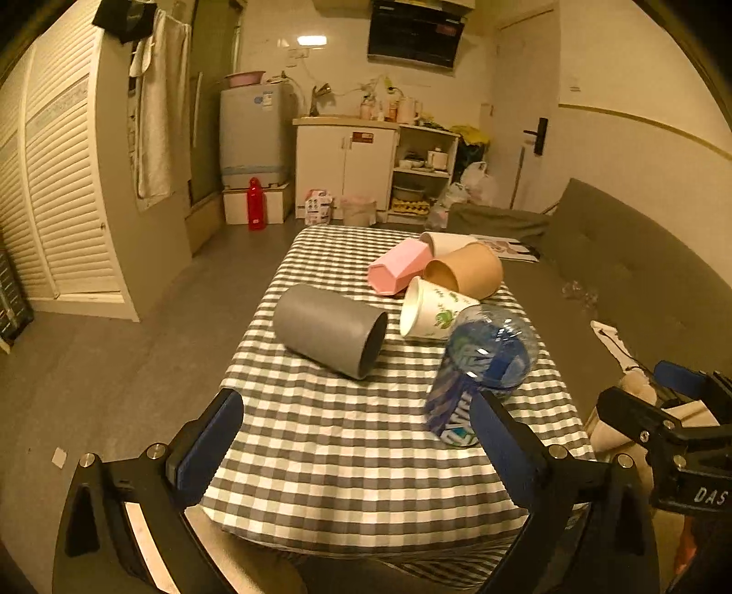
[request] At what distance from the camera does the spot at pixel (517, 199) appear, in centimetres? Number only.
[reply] 156.7
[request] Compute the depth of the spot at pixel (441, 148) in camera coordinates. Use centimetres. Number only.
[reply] 196.3
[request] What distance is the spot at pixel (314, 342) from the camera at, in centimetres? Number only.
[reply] 25.5
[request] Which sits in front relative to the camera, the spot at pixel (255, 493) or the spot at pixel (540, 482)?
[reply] spot at pixel (540, 482)
